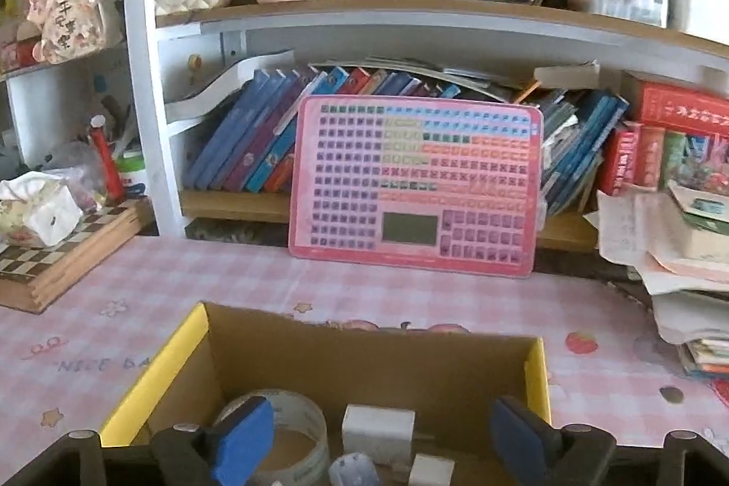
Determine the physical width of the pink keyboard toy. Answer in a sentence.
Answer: The width of the pink keyboard toy is 22 centimeters.
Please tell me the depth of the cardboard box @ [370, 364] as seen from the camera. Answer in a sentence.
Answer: From the lens, the cardboard box @ [370, 364] is about 33 centimeters away.
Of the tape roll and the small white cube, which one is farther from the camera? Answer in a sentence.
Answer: Of the small white cube and the tape roll, the one farther from the camera is the tape roll.
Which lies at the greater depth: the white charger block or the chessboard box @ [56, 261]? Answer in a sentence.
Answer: Of the white charger block and the chessboard box @ [56, 261], the one farther from the camera is the chessboard box.
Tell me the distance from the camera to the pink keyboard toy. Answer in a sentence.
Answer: The distance between the lens and the pink keyboard toy is 59 centimeters.
